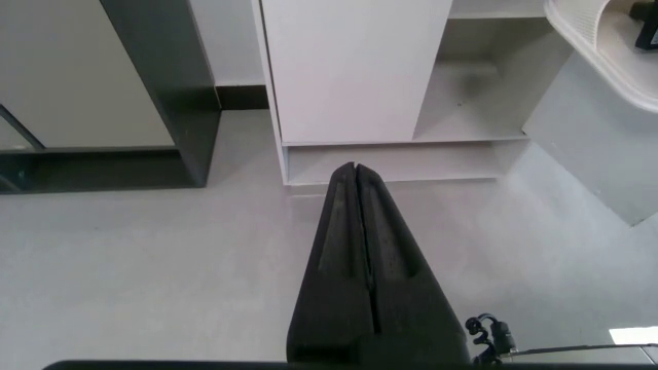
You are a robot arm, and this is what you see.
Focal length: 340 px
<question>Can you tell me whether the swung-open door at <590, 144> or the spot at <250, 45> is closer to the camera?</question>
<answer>the swung-open door at <590, 144></answer>
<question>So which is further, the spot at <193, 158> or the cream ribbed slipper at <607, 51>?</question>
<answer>the spot at <193, 158></answer>
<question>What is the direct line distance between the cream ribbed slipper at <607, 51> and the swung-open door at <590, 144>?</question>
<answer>23.6 centimeters</answer>
